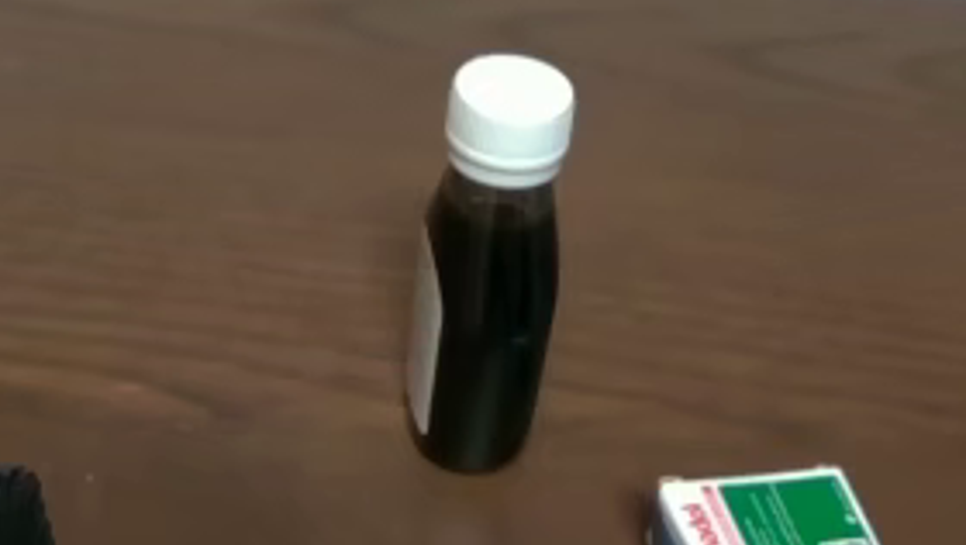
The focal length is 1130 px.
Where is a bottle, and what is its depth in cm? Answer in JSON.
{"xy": [488, 284], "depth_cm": 27.6}
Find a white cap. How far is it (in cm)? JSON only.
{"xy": [508, 115], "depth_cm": 25.8}
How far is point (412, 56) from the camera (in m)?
0.502
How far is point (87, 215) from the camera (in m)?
0.380
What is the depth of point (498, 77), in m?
0.265
